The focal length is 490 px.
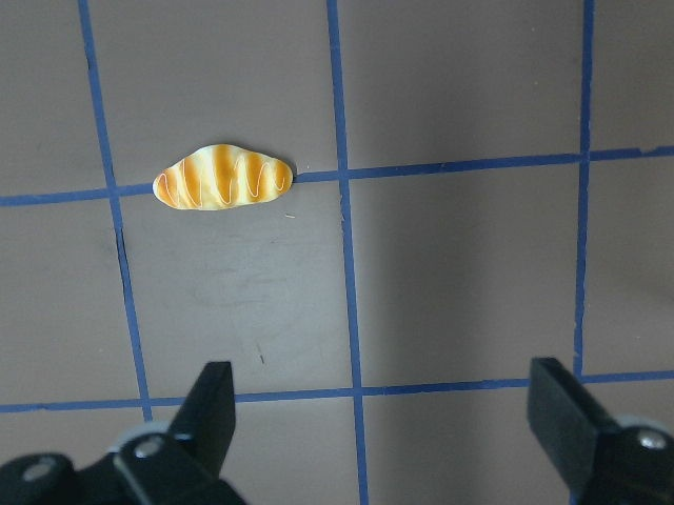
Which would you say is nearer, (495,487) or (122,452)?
(122,452)

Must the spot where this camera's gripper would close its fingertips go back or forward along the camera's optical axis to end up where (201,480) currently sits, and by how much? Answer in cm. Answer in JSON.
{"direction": "back", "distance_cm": 7.6}

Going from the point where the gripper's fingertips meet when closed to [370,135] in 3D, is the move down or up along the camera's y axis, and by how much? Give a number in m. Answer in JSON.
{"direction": "up", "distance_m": 0.153}

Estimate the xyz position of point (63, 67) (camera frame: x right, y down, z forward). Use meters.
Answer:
(-0.278, -0.181, 0.484)

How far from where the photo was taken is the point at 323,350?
53.6 cm

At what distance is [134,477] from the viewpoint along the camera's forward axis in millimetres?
89

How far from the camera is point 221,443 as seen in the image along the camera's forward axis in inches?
5.06

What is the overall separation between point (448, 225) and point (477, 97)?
128 mm

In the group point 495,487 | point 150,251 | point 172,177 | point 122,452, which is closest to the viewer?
point 122,452

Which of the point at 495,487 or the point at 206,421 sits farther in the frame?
the point at 495,487

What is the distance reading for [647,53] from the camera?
1.523ft

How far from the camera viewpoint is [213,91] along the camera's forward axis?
1.588 feet

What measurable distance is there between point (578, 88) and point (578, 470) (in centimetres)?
44.8

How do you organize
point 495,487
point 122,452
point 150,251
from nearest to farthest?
1. point 122,452
2. point 150,251
3. point 495,487

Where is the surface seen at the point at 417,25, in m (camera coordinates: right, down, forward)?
(0.068, -0.213, 0.466)

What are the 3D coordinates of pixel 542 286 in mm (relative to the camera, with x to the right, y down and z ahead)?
(206, 37, 514)

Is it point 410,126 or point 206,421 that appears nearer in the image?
point 206,421

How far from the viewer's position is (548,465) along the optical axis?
1.825ft

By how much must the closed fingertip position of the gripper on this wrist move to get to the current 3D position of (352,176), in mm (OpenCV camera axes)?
(-5, -114, 338)

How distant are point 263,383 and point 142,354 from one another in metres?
0.138

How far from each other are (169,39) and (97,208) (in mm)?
187

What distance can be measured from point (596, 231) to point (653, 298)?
9.6cm

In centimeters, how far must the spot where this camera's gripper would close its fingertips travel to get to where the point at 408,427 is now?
42.8

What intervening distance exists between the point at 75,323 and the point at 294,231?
0.264 metres

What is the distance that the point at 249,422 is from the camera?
557mm

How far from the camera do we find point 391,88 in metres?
0.479

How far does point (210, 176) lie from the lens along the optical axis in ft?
1.524
